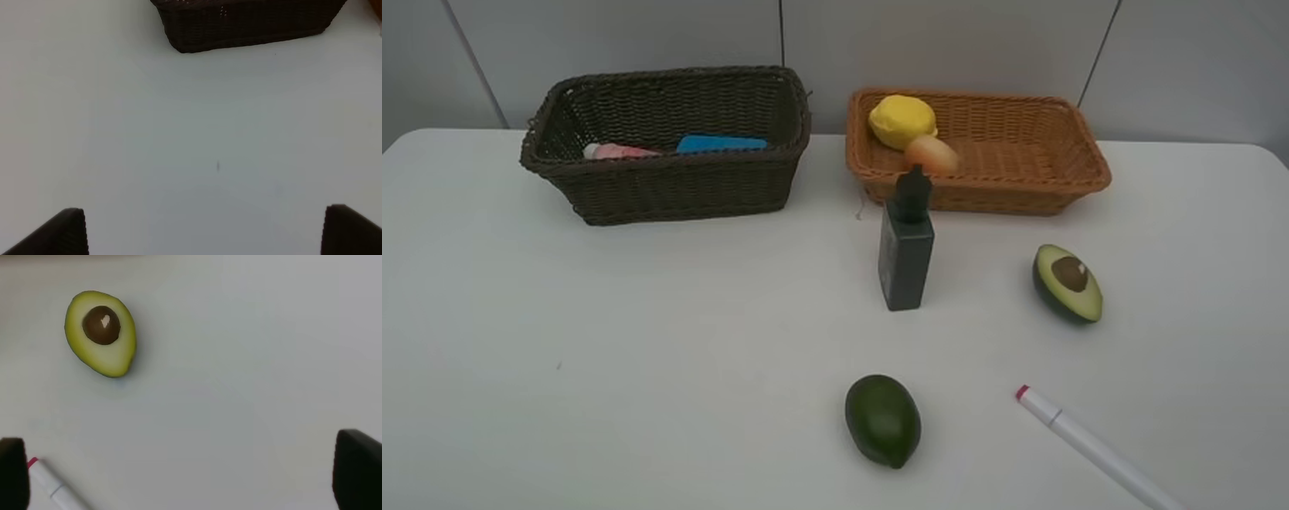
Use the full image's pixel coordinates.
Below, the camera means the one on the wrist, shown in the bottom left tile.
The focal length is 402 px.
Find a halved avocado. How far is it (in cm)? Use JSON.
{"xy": [100, 332], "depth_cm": 37.3}
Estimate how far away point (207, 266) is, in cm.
45.5
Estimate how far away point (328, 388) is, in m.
0.380
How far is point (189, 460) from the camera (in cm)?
36.0
